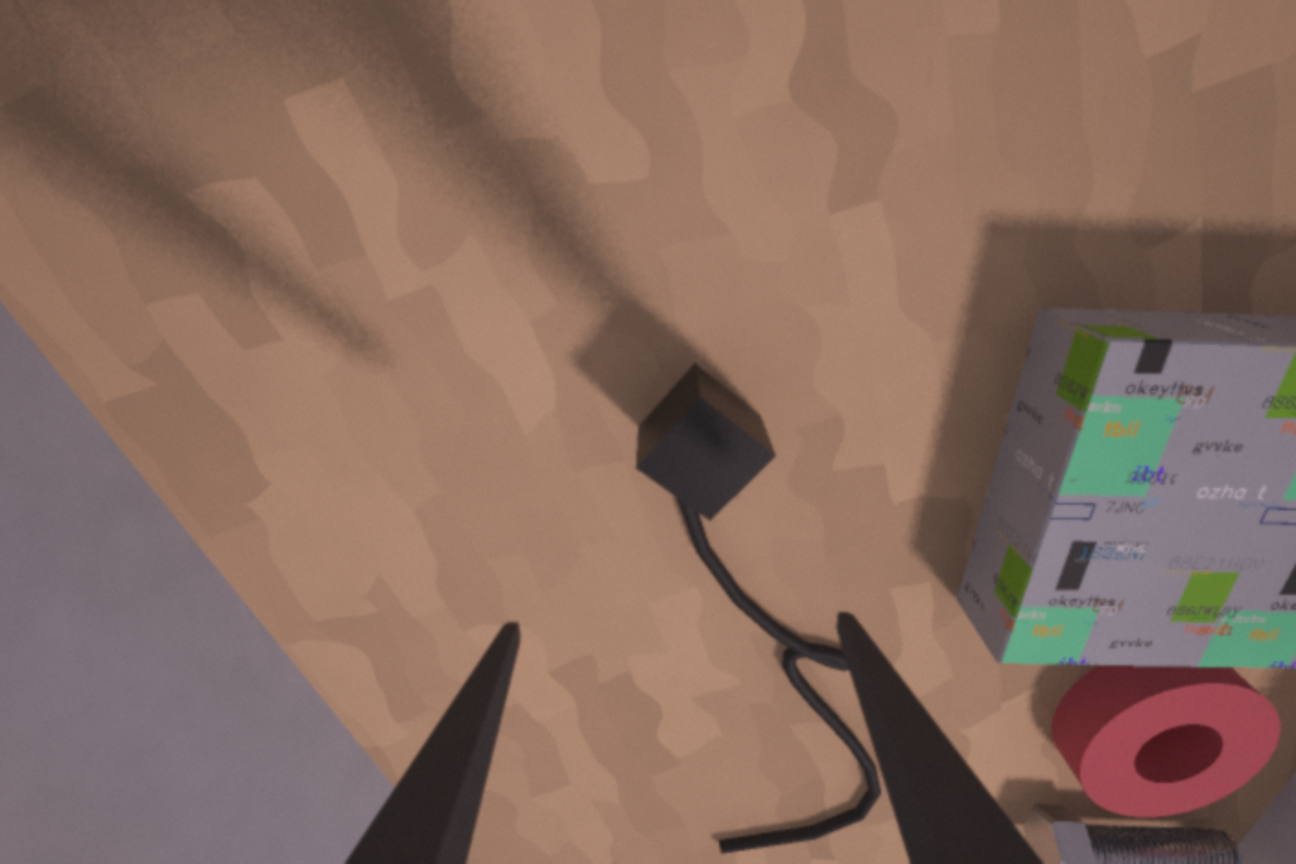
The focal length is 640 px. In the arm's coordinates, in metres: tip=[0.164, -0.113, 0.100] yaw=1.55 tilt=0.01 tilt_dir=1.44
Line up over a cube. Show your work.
Cube: pixel (703, 443)
Going straight down, the gripper lands at: (671, 491)
Gap right in the image ≈ 0.009 m
Gap up in the image ≈ 0.031 m
Image right, in the arm's axes = (cos(yaw), sin(yaw)) = (cos(1.55), sin(1.55)) = (0.021, 1.000)
Image up, in the arm's axes = (-sin(yaw), cos(yaw)) = (-1.000, 0.021)
Move = gap right * image right + gap up * image up = 0.009 * (0.021, 1.000) + 0.031 * (-1.000, 0.021) = (-0.031, 0.010) m
Goal = tip + move = (0.164, -0.113) + (-0.031, 0.010) = (0.133, -0.103) m
Length of the move = sqrt((-0.031)^2 + 0.010^2) = 0.033 m
Lined up already (within 0.02 m)? 0.033 >= 0.02, so no
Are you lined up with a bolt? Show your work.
Bolt: pixel (1123, 842)
Going straight down, the gripper lands at: (671, 491)
Gap right in the image ≈ 0.184 m
Gap up in the image ≈ -0.168 m
Image right, in the arm's axes = (cos(yaw), sin(yaw)) = (cos(1.55), sin(1.55)) = (0.021, 1.000)
Image up, in the arm's axes = (-sin(yaw), cos(yaw)) = (-1.000, 0.021)
Move = gap right * image right + gap up * image up = 0.184 * (0.021, 1.000) + (-0.168) * (-1.000, 0.021) = (0.172, 0.180) m
Goal = tip + move = (0.164, -0.113) + (0.172, 0.180) = (0.336, 0.067) m
Length of the move = sqrt(0.172^2 + 0.180^2) = 0.249 m
Lined up (within 0.02 m)? 0.249 >= 0.02, so no
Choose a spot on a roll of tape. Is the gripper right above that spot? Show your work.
Roll of tape: pixel (1173, 758)
Going straight down, the gripper lands at: (671, 491)
Gap right in the image ≈ 0.195 m
Gap up in the image ≈ -0.124 m
Image right, in the arm's axes = (cos(yaw), sin(yaw)) = (cos(1.55), sin(1.55)) = (0.021, 1.000)
Image up, in the arm's axes = (-sin(yaw), cos(yaw)) = (-1.000, 0.021)
Move = gap right * image right + gap up * image up = 0.195 * (0.021, 1.000) + (-0.124) * (-1.000, 0.021) = (0.128, 0.192) m
Goal = tip + move = (0.164, -0.113) + (0.128, 0.192) = (0.292, 0.079) m
Length of the move = sqrt(0.128^2 + 0.192^2) = 0.231 m
Lined up (within 0.02 m)? 0.231 >= 0.02, so no
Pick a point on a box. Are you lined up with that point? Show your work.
Box: pixel (1201, 485)
Going straight down, the gripper lands at: (671, 491)
Gap right in the image ≈ 0.146 m
Gap up in the image ≈ 0.014 m
Image right, in the arm's axes = (cos(yaw), sin(yaw)) = (cos(1.55), sin(1.55)) = (0.021, 1.000)
Image up, in the arm's axes = (-sin(yaw), cos(yaw)) = (-1.000, 0.021)
Move = gap right * image right + gap up * image up = 0.146 * (0.021, 1.000) + 0.014 * (-1.000, 0.021) = (-0.011, 0.146) m
Goal = tip + move = (0.164, -0.113) + (-0.011, 0.146) = (0.153, 0.033) m
Length of the move = sqrt((-0.011)^2 + 0.146^2) = 0.146 m
Lined up (within 0.02 m)? 0.146 >= 0.02, so no
